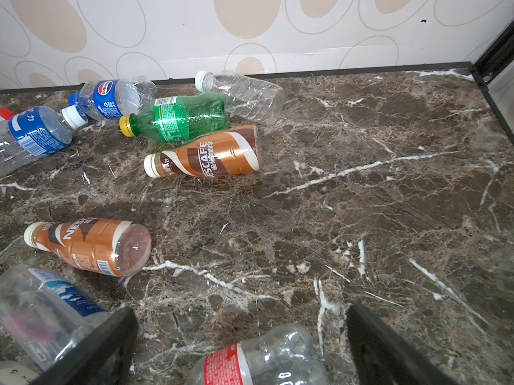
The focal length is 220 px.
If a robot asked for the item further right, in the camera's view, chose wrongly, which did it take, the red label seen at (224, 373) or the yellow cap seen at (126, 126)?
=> the yellow cap
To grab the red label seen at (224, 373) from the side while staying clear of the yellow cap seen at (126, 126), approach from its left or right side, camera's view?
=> right
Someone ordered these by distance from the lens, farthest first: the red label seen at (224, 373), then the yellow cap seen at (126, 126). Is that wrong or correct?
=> wrong
